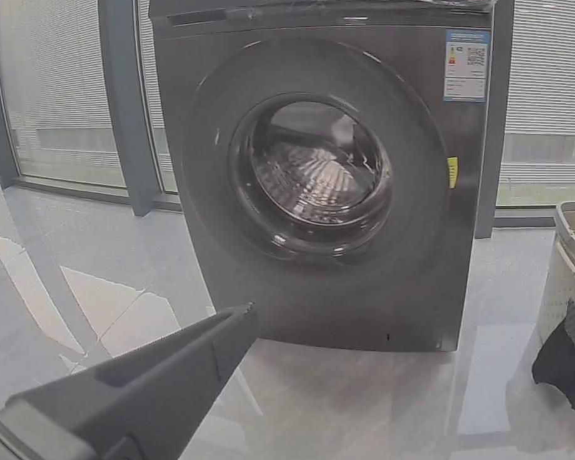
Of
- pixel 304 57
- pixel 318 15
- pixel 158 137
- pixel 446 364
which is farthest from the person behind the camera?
pixel 158 137

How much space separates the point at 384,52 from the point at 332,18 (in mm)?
93

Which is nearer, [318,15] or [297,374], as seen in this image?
[318,15]

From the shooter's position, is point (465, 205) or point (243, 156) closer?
point (465, 205)

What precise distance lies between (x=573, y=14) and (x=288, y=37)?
1.040m

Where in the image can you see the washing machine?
[332, 154]

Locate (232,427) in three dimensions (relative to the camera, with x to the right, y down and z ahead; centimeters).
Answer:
(-13.5, 41.5, 68.7)

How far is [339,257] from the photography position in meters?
0.642

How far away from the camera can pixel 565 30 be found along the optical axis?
675 mm

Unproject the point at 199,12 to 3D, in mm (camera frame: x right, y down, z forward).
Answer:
(-170, -341, 477)

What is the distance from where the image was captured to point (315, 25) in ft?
1.391

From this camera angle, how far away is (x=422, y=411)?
623 millimetres

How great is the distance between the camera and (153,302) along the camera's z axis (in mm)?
1059

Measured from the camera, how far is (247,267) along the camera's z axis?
28.89 inches

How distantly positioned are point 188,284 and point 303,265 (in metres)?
0.570

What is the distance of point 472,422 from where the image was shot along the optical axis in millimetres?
566

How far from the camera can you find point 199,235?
73.5 cm

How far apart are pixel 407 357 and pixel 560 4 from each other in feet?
3.976
